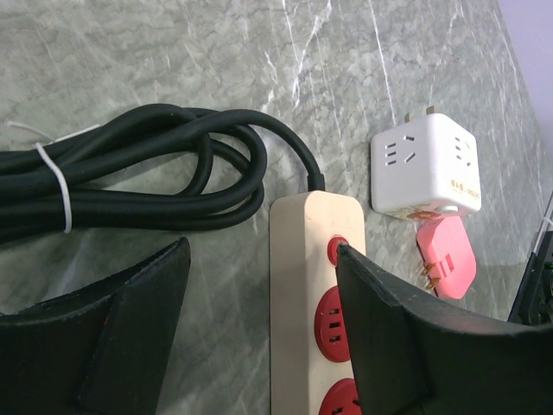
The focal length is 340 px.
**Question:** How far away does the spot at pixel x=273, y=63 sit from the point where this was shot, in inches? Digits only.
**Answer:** 8

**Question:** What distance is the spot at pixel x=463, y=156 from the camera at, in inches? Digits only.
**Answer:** 9

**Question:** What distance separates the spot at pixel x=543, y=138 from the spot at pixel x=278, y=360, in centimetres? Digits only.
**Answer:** 66

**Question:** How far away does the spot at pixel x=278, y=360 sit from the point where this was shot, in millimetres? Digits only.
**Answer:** 166

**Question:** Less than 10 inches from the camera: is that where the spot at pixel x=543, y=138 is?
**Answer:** Nope.

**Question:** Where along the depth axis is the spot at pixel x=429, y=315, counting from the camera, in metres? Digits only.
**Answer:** 0.07

